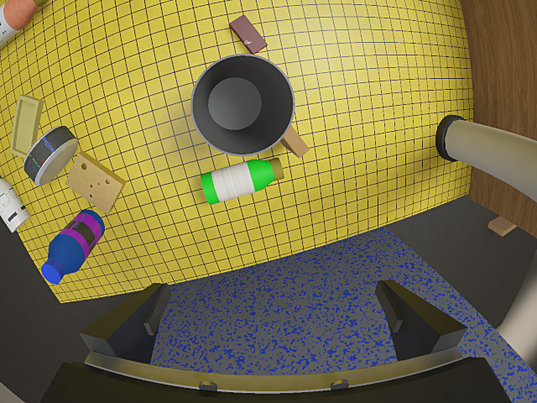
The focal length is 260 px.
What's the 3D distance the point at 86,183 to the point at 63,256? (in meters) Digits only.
0.113
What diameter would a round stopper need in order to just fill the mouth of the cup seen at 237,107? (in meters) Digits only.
0.084
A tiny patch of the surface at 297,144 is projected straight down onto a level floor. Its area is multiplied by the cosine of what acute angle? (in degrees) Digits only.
1
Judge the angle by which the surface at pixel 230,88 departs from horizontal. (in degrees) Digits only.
0
